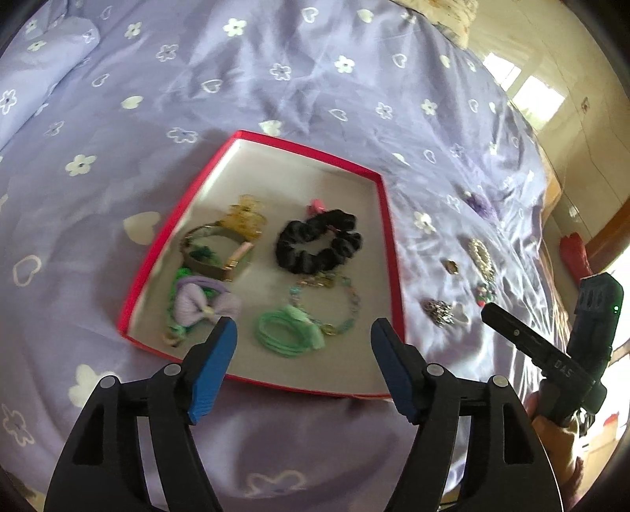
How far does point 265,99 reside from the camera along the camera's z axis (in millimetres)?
358

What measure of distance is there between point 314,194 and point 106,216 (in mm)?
236

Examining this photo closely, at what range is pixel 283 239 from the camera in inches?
8.55

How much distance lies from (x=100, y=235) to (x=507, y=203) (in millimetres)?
954

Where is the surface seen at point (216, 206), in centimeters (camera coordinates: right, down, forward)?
(-9.0, -5.4, 23.5)

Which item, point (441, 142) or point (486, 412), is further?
point (441, 142)

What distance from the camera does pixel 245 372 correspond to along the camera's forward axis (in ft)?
0.512

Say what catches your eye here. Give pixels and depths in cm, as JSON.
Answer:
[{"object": "lilac flower-print bedspread", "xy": [315, 79], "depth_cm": 39.6}, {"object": "red tray", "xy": [388, 236], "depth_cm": 25.6}]

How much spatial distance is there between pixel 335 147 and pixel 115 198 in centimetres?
32.3

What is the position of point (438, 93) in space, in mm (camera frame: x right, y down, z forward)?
(338, -414, 434)

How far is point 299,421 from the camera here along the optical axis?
12.9 cm

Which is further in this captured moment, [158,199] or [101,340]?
[158,199]

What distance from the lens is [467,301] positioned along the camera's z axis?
0.282m

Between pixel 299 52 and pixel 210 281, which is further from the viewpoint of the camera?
pixel 299 52

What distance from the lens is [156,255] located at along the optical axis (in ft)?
0.547

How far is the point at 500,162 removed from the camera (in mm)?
511

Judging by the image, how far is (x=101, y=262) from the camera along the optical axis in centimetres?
15.3

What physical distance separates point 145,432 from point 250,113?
1.388 feet
